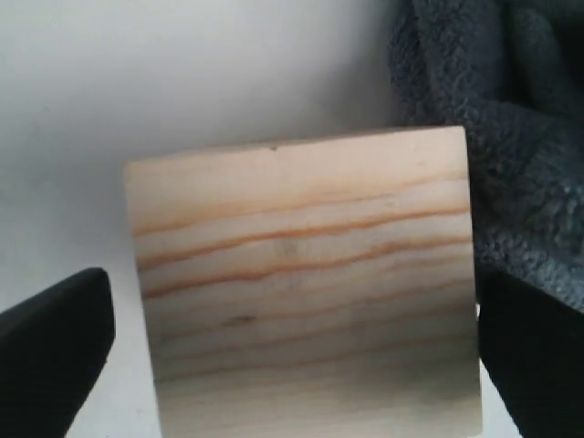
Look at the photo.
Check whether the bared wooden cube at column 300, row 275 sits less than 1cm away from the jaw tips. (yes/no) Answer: no
